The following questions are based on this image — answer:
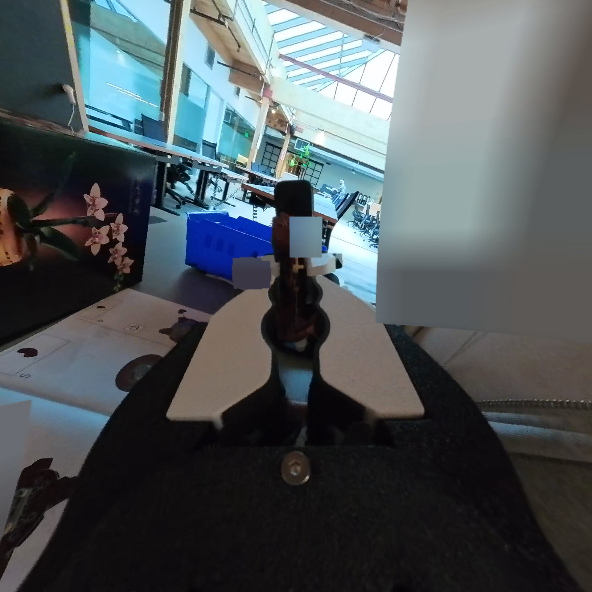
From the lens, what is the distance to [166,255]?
527mm

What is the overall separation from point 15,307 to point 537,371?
1.346 feet

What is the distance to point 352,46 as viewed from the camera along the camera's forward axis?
4.43 metres

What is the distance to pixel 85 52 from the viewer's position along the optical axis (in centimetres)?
356.3

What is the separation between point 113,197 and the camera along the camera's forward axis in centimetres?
28.6

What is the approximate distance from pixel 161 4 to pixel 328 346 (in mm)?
6184

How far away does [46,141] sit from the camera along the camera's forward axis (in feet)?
0.67

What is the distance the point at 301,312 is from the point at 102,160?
0.27m

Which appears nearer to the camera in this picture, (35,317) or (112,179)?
(35,317)

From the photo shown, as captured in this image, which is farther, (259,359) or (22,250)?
(22,250)

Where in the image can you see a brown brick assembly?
(283, 243)

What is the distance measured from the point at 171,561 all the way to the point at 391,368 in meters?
0.06

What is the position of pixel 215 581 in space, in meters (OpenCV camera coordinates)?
(-0.012, 0.043, 0.037)

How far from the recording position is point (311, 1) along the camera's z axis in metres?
3.06

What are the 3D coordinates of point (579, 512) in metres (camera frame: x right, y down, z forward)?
(0.130, 0.099, 0.114)

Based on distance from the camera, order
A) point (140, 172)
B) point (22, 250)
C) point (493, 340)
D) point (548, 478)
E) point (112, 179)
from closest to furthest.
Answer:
point (548, 478) → point (493, 340) → point (22, 250) → point (112, 179) → point (140, 172)

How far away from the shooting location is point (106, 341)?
27.3cm

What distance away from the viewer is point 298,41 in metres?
4.76
